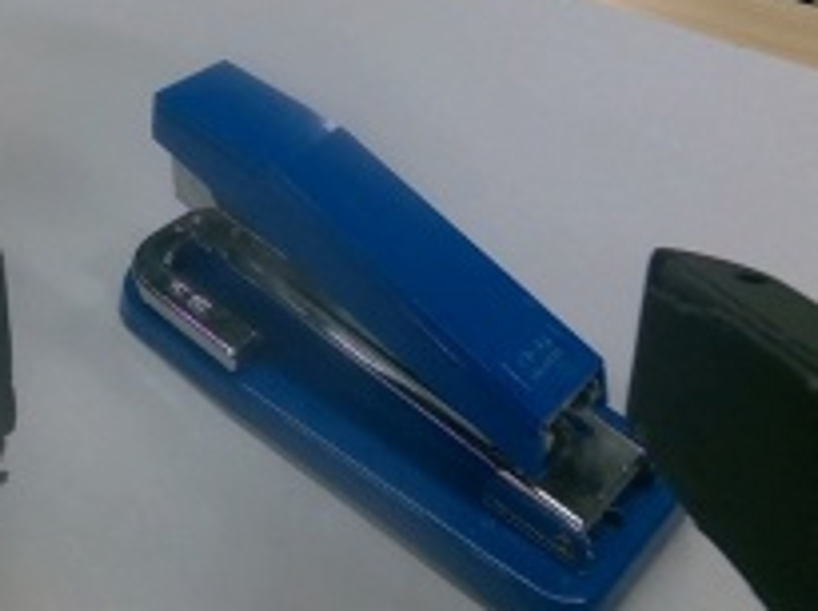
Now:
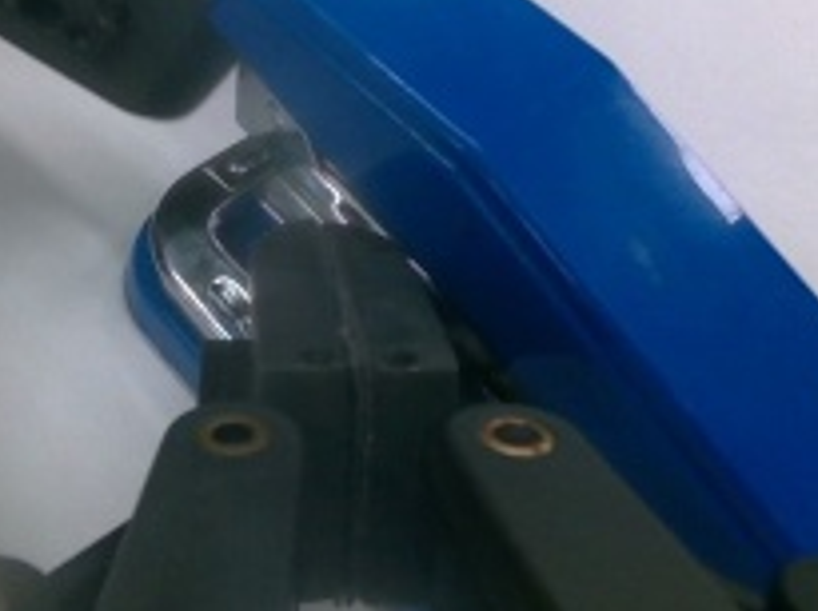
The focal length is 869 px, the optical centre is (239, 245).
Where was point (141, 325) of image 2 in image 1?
[131, 330]
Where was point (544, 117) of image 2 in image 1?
[311, 159]
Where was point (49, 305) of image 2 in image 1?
[75, 326]
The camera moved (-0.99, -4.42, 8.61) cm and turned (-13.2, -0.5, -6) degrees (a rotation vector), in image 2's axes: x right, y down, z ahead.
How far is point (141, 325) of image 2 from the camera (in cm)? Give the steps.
Same point in image 1: (131, 330)
Lens distortion: small
With the camera's turn undone = (131, 330) rotated by (13.2, 0.5, 6) degrees = (140, 118)
Shift in y = 118 − 325 = -207 px
Pixels from centre = 118 − 245 = -127 px
Depth = (focal length × move down − pixels from centre × move ahead) / shift = (869 × (-4.42) − (-127) × 8.61) / (-207) = (-3840.98 − (-1093.47)) / (-207) = -2747.51 / (-207) = 13.3 cm
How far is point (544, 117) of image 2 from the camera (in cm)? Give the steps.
Same point in image 1: (311, 159)
Lens distortion: small
With the camera's turn undone = (311, 159) rotated by (13.2, 0.5, 6) degrees = (342, -42)
Shift in x = 342 − 544 = -202 px
Pixels from centre = 342 − 239 = 103 px
Depth = (focal length × move right − pixels from centre × move ahead) / shift = (869 × (-0.99) − 103 × 8.61) / (-202) = (-860.31 − 886.83) / (-202) = -1747.14 / (-202) = 8.6 cm
